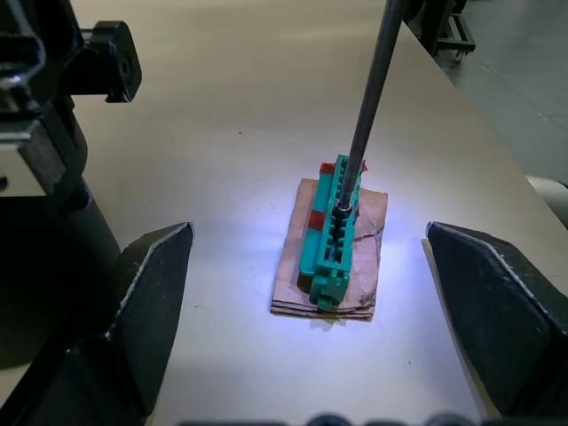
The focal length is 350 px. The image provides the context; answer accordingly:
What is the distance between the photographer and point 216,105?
0.16 meters

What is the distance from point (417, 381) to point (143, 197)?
0.328 ft

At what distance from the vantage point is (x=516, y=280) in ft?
0.22

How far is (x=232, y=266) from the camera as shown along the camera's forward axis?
10.3cm

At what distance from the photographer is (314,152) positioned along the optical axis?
139 mm

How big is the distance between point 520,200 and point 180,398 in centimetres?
12.6

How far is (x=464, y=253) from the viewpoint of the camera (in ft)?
0.27

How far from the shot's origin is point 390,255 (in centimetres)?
10.7

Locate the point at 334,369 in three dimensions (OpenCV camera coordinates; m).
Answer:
(0.012, 0.039, 0.085)

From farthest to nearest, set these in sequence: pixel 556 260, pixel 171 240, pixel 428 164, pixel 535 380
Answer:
pixel 428 164 > pixel 556 260 > pixel 171 240 > pixel 535 380

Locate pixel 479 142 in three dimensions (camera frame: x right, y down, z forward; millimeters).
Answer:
(83, -29, 146)

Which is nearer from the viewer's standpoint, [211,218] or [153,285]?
[153,285]

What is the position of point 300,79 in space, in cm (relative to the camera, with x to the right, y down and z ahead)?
(0.9, -6.7, 17.9)

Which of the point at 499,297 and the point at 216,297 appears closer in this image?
the point at 499,297

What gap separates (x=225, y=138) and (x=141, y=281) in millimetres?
89

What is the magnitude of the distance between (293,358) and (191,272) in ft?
0.12

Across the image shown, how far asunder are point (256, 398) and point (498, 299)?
2.23 inches

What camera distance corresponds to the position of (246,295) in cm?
9.7

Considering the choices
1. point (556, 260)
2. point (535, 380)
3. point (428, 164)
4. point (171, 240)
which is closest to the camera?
point (535, 380)

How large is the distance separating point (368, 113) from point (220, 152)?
8.0cm

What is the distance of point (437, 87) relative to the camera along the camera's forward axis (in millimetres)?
178

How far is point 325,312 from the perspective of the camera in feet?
0.31

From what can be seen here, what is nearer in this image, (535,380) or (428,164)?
(535,380)
